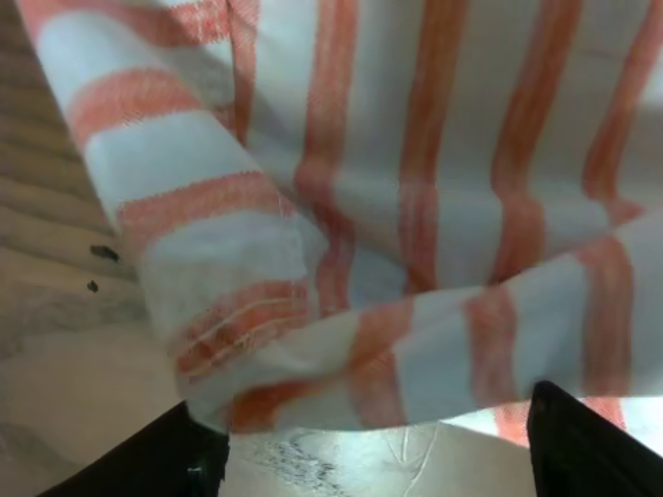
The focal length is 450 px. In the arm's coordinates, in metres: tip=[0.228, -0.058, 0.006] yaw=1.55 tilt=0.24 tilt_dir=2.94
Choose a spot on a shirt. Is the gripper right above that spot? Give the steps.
Shirt: at (478, 207)
Where the gripper would land: (365, 407)
Offset right in the image ~ 0.025 m
Offset up in the image ~ 0.041 m
Image right, in the arm's axes = (cos(yaw), sin(yaw)) = (cos(1.55), sin(1.55)) = (0.021, 1.000)
Image up, in the arm's axes = (-sin(yaw), cos(yaw)) = (-1.000, 0.021)
Move = offset right * image right + offset up * image up = 0.025 * (0.021, 1.000) + 0.041 * (-1.000, 0.021) = (-0.040, 0.026) m
New position = tip + move = (0.228, -0.058) + (-0.040, 0.026) = (0.188, -0.032) m
Length of the move = sqrt((-0.040)**2 + 0.026**2) = 0.048 m
Lined up (within 0.02 m)? 0.048 >= 0.02, so no
